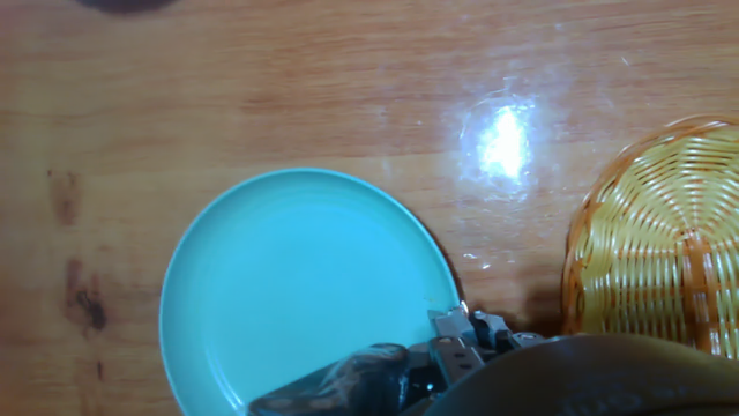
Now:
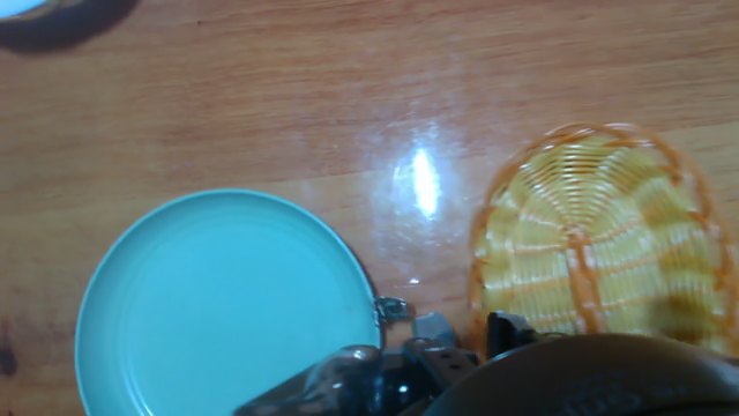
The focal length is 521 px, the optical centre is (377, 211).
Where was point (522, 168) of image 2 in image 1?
[636, 161]
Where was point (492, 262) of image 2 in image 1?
[592, 266]
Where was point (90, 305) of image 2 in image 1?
[171, 272]
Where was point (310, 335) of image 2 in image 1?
[382, 320]
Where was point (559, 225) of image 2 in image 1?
[674, 228]
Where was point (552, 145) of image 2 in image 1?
[673, 136]
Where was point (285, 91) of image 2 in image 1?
[370, 61]
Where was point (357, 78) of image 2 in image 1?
[449, 47]
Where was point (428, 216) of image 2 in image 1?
[519, 206]
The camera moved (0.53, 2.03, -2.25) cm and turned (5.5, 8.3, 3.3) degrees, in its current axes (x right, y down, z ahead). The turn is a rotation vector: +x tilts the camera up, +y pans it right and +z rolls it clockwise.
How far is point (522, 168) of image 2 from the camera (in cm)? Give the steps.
Same point in image 1: (636, 161)
Lens distortion: small
Corrected for the turn = (636, 161) rotated by (-5.5, -8.3, -3.3) degrees = (545, 201)
Shift in y = 201 - 168 = 33 px
Pixels from centre = 201 - 211 = -10 px
Depth = (focal length * move down - pixels from centre * move ahead) / shift = (521 * 2.03 - (-10) * (-2.25)) / 33 = (1057.63 - 22.5) / 33 = 1035.13 / 33 = 31.4 cm
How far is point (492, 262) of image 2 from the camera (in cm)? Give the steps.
Same point in image 1: (592, 266)
Lens distortion: small
Corrected for the turn = (592, 266) rotated by (-5.5, -8.3, -3.3) degrees = (514, 303)
Shift in y = 303 - 262 = 41 px
Pixels from centre = 303 - 211 = 92 px
Depth = (focal length * move down - pixels from centre * move ahead) / shift = (521 * 2.03 - 92 * (-2.25)) / 41 = (1057.63 - (-207)) / 41 = 1264.63 / 41 = 30.8 cm
